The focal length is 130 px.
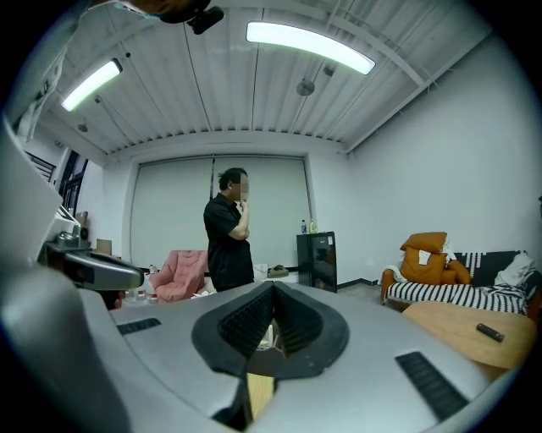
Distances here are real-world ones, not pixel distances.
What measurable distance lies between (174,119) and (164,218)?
1701 millimetres

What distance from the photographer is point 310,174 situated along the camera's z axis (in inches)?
88.50

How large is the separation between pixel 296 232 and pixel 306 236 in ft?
2.032

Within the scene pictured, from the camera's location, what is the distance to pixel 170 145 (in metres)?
1.785

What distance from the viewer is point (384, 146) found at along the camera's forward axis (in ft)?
5.291

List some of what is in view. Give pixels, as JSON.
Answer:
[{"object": "remote control", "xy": [490, 332]}]

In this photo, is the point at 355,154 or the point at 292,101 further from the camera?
the point at 355,154

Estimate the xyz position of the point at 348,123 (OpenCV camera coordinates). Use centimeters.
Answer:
(138.4, -174.2, 182.5)

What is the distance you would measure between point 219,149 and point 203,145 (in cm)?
29.7

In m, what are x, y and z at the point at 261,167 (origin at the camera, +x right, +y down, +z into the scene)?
(-0.214, -0.941, 2.299)

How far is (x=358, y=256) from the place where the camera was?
2124mm

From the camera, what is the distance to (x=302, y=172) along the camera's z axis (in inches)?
94.96

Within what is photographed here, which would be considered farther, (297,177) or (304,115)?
(297,177)

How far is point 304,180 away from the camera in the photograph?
2.388 m

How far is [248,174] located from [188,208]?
1.220 m

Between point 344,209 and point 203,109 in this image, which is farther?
point 344,209

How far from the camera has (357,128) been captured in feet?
6.344

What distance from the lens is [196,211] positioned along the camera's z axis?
1999 millimetres
